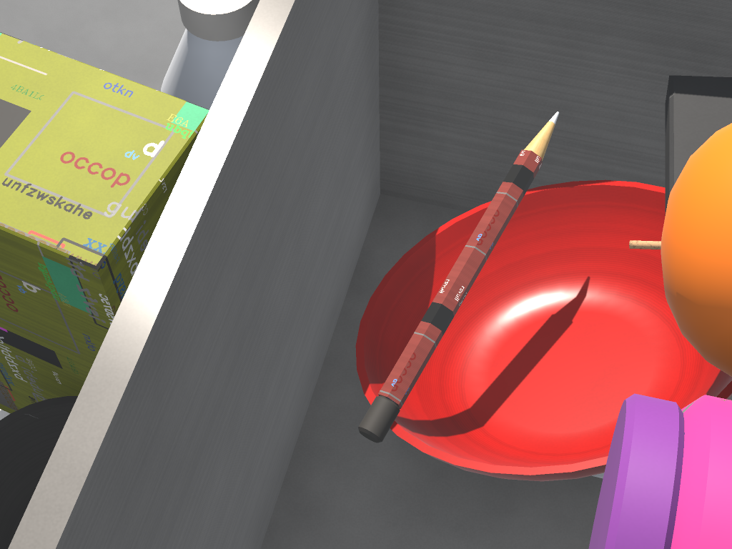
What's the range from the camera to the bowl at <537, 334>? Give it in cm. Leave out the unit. 44.4
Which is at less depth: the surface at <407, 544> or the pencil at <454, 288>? pencil at <454, 288>
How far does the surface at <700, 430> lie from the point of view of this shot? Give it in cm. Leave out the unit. 29.1
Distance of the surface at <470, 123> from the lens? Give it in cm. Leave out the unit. 52.9
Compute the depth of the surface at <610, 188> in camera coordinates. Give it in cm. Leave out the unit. 45.0
